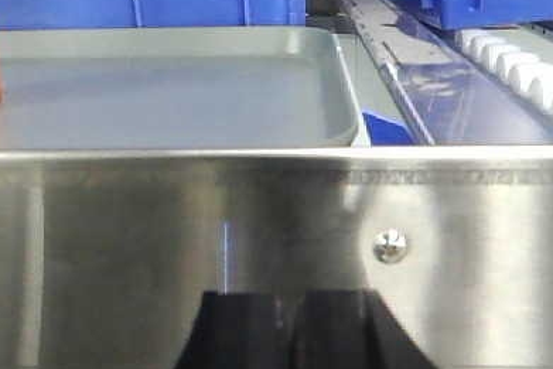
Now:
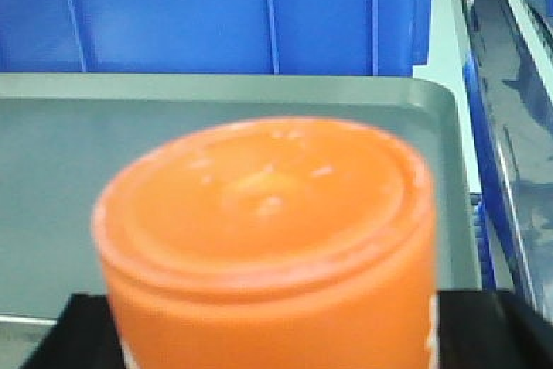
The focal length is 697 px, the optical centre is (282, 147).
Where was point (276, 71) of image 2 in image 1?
[140, 25]
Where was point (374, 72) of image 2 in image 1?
[246, 22]
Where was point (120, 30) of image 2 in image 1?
out of view
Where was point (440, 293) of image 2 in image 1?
on the gripper
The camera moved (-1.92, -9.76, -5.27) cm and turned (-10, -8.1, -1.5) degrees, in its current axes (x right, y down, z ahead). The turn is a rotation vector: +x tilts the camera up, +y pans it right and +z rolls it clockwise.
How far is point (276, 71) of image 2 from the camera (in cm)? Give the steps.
Match in image 1: (140, 25)
Lens distortion: small
Corrected for the turn = (140, 25) rotated by (10, 8.1, 1.5) degrees = (241, -105)
Parallax in y = -105 − 71 = -176 px
Pixels from centre = -105 − 147 = -252 px
Depth = (focal length × move down − pixels from centre × move ahead) / parallax = (697 × (-9.76) − (-252) × (-5.27)) / (-176) = (-6802.72 − 1328.04) / (-176) = -8130.76 / (-176) = 46.2 cm
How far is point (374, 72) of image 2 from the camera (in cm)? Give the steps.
Match in image 1: (246, 22)
Lens distortion: small
Corrected for the turn = (246, 22) rotated by (10, 8.1, 1.5) degrees = (351, -109)
Parallax in y = -109 − 72 = -181 px
Pixels from centre = -109 − 147 = -256 px
Depth = (focal length × move down − pixels from centre × move ahead) / parallax = (697 × (-9.76) − (-256) × (-5.27)) / (-181) = (-6802.72 − 1349.12) / (-181) = -8151.84 / (-181) = 45.0 cm
